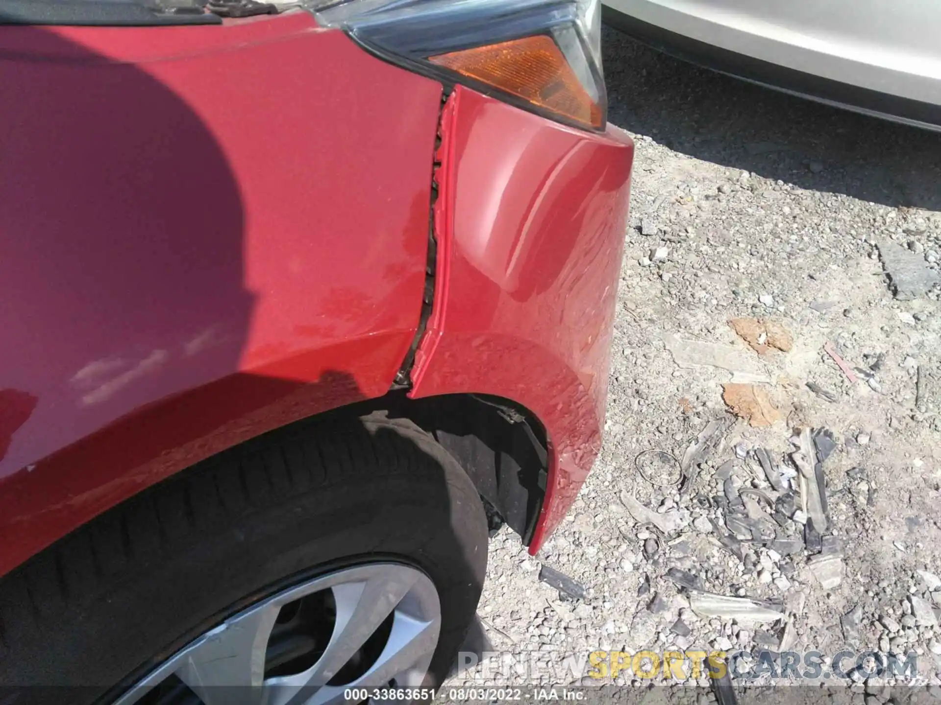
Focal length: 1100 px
please estimate depth for the amber turn signal lens at (528,75)
Answer: Looking through the camera, the amber turn signal lens at (528,75) is about 105.6cm away.
